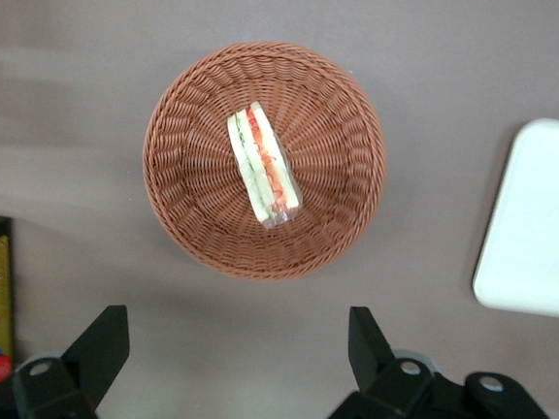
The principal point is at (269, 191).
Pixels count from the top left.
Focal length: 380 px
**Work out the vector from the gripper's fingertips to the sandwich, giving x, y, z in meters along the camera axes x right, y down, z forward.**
(0.017, -0.048, 0.231)

